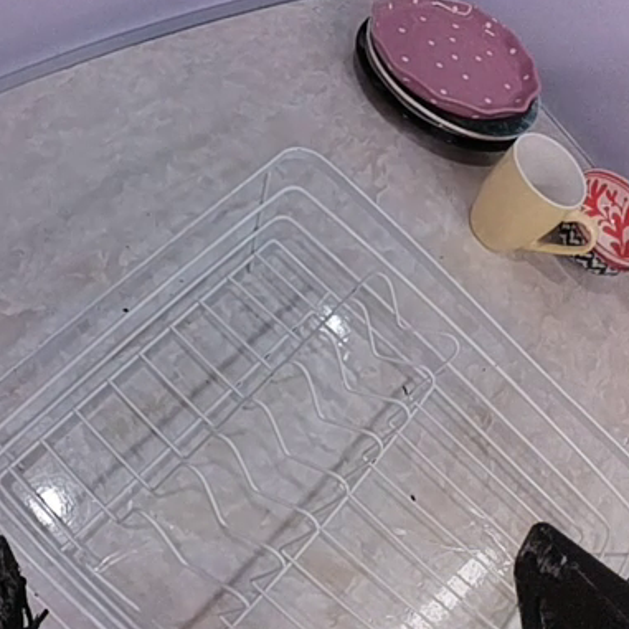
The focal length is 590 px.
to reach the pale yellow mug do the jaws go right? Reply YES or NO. YES
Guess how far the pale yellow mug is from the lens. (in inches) 17.4
